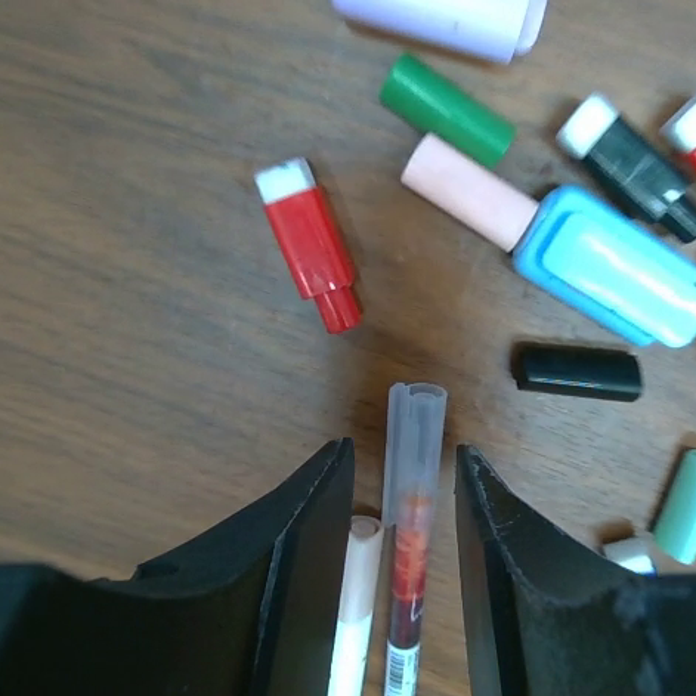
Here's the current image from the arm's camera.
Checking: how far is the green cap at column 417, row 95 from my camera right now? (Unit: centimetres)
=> The z-distance from the camera to the green cap at column 417, row 95 is 12.3 centimetres.
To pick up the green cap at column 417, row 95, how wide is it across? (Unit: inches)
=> For the green cap at column 417, row 95, the width is 0.4 inches.
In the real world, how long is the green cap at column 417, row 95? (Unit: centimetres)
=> In real life, the green cap at column 417, row 95 is about 3.0 centimetres long.
